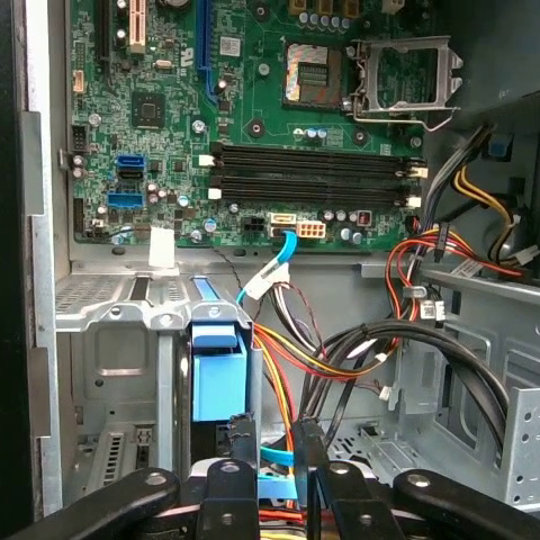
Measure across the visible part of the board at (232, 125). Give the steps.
Real size: about 22.1 cm
Opposite edges: (72, 125), (394, 125)
Size in the image = 394 - 72 = 322 px
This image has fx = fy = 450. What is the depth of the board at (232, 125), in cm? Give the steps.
Depth = focal length * real size / size in the image = 450 * 22.1 / 322 = 30.9 cm
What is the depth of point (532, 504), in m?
0.208
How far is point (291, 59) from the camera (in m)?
0.302
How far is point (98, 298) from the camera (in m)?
0.215
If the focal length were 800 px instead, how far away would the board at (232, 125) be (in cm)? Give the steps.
Depth = focal length * real size / size in the image = 800 * 22.1 / 322 = 54.9 cm
